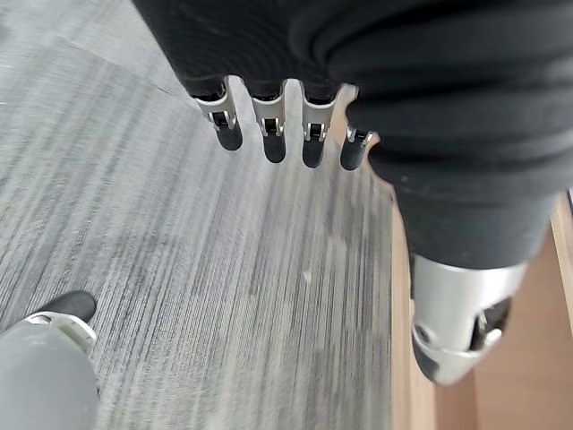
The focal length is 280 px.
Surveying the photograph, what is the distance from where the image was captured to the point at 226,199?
66.1 cm

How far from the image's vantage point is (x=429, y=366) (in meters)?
0.085

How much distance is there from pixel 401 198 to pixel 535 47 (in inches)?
1.34

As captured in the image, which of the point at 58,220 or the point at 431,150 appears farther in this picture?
the point at 58,220

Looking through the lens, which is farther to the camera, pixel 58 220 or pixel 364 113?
pixel 58 220

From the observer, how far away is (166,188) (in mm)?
589

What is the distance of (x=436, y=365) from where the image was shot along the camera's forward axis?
0.083 m

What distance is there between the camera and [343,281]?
82.8 cm

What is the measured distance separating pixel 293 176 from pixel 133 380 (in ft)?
1.921

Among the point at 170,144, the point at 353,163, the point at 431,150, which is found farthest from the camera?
the point at 170,144

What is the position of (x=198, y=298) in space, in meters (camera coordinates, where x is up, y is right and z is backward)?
(-0.140, -0.195, -0.579)

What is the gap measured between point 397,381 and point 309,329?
0.987 feet

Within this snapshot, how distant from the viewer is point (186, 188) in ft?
2.010

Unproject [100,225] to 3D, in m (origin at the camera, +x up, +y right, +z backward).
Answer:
(0.010, -0.347, -0.510)

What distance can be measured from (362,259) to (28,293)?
30.72 inches

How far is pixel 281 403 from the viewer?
636mm

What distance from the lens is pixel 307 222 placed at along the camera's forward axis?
792mm

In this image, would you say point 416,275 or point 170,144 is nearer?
point 416,275

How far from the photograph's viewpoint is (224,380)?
575mm

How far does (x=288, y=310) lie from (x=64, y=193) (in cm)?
51.3

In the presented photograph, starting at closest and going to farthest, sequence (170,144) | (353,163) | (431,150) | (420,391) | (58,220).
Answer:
(431,150) → (353,163) → (58,220) → (170,144) → (420,391)

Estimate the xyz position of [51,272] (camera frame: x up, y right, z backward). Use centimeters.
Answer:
(-6.9, -39.3, -45.8)

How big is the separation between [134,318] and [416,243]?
22.21 inches
